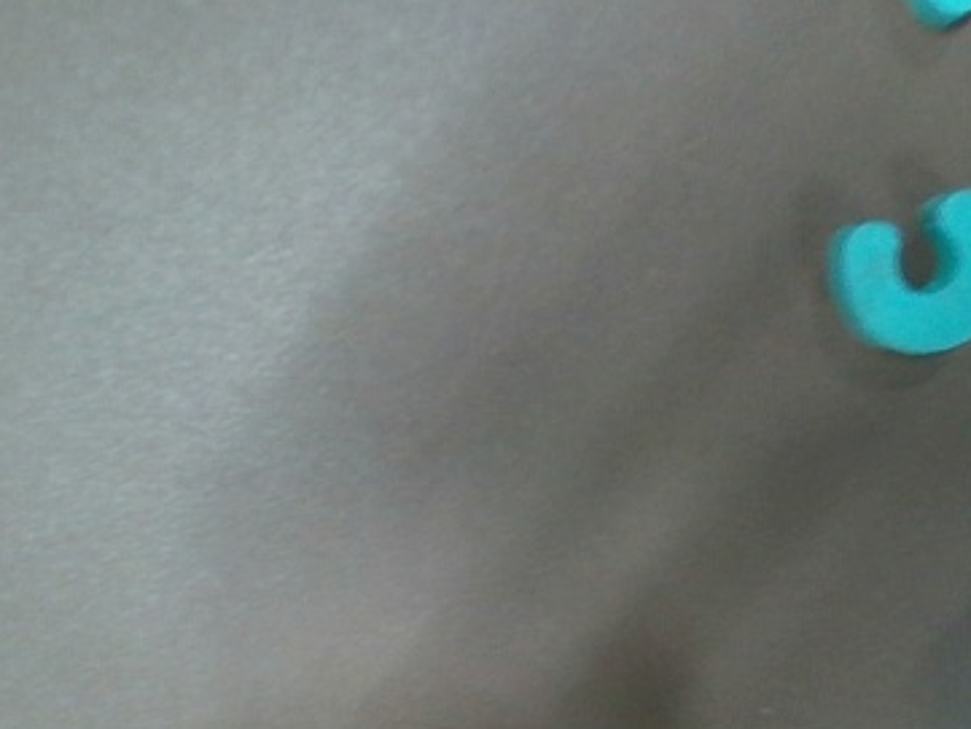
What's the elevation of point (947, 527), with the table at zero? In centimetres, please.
0
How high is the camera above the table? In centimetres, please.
15
